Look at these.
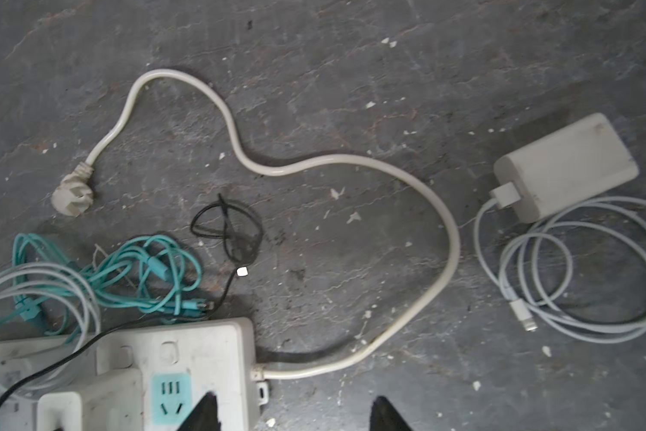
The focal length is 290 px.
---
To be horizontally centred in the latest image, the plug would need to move right.
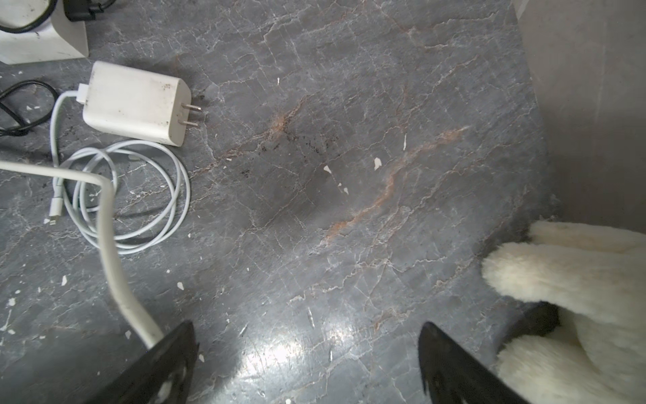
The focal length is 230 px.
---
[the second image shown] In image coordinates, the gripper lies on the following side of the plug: right.
